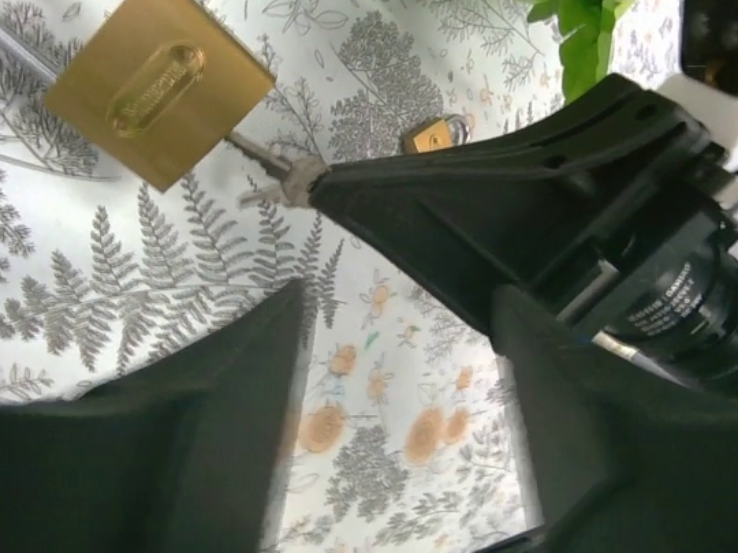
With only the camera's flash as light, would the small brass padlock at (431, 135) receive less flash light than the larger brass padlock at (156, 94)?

yes

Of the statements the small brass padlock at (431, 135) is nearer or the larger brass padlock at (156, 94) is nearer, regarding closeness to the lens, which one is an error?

the small brass padlock is nearer

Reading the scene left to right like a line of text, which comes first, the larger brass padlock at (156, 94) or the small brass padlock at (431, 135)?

the larger brass padlock

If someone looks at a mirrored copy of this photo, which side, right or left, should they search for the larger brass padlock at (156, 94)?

right

